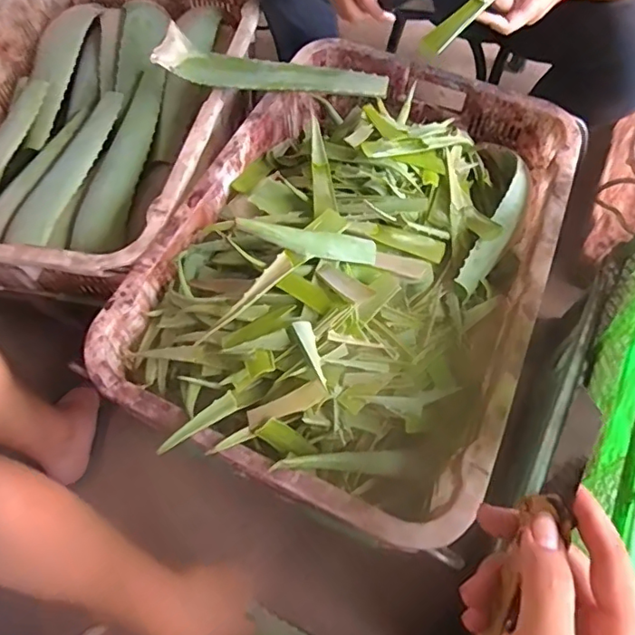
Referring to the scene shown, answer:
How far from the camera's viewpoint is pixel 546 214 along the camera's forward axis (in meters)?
0.74

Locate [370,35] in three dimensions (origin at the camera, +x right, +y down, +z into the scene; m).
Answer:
(0.134, -0.706, 1.273)

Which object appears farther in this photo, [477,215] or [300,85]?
[300,85]

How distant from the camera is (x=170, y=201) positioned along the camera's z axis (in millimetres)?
752

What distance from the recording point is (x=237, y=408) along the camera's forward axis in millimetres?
627

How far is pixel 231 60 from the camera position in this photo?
0.84 m

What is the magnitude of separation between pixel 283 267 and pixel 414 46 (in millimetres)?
1007

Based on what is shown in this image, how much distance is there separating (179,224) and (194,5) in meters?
0.62

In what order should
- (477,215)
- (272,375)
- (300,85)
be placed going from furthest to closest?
(300,85), (477,215), (272,375)

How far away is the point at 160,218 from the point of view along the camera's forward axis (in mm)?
736

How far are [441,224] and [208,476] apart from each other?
1.914ft

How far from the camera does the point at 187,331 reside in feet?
2.24

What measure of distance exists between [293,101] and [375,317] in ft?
1.48

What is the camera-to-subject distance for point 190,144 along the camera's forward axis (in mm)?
783

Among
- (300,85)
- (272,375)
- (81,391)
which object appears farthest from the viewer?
(81,391)

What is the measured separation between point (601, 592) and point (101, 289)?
2.387 ft

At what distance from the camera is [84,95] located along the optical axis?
0.96m

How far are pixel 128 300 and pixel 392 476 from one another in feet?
1.24

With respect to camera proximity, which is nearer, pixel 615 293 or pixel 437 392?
pixel 437 392

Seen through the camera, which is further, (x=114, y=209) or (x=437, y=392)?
(x=114, y=209)

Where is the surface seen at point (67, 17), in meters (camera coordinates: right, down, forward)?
(-0.503, -0.602, 1.021)

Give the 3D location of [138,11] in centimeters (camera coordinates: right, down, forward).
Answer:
(-35.6, -60.6, 100.4)

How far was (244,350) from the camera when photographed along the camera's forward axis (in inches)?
24.30
